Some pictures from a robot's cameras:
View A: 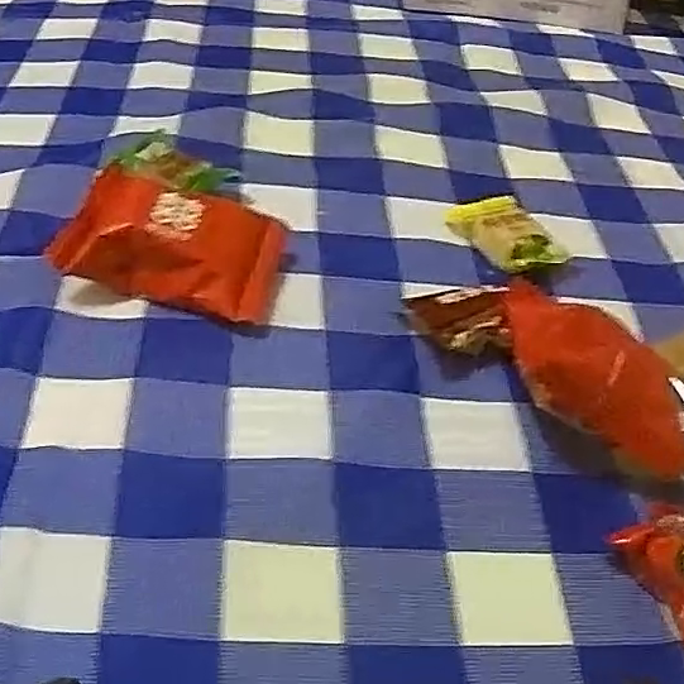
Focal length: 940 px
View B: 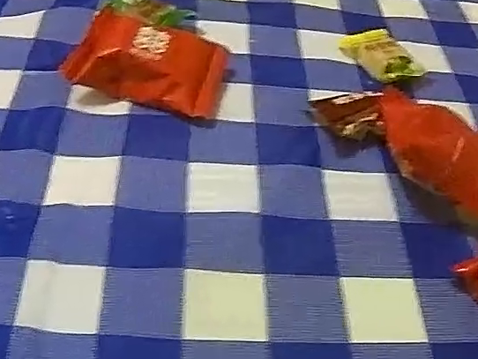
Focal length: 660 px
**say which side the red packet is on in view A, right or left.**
left

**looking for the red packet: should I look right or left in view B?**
left

